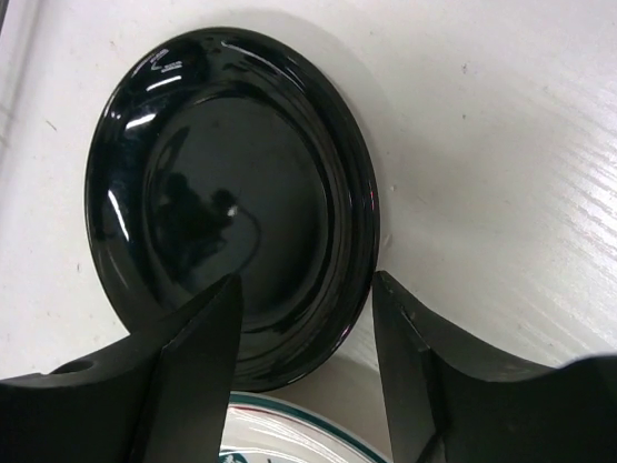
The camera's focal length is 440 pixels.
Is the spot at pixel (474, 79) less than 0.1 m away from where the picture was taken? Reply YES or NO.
NO.
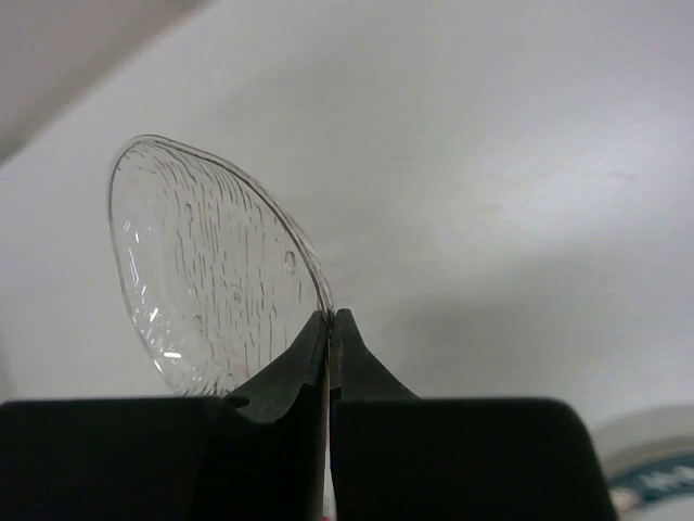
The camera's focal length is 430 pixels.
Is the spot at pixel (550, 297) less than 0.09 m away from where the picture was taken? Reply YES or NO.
NO.
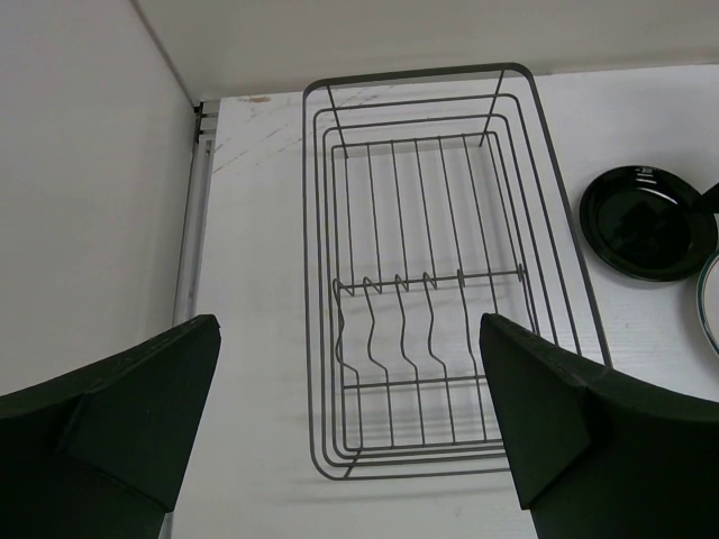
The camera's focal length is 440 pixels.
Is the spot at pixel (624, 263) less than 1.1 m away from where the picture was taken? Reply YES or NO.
YES.
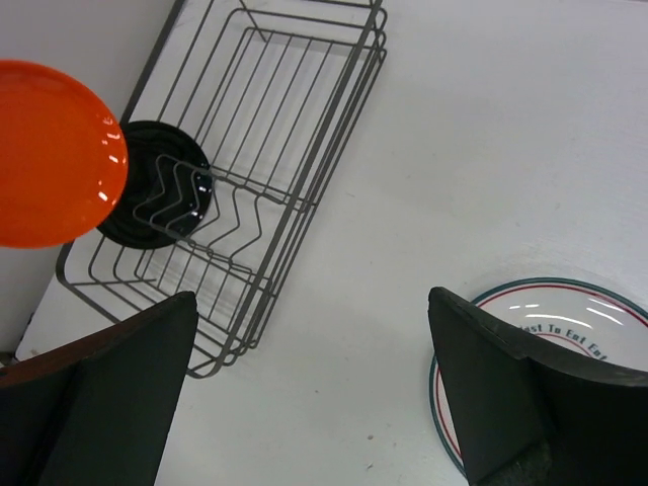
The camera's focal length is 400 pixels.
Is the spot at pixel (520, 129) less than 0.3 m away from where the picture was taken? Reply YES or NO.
NO.
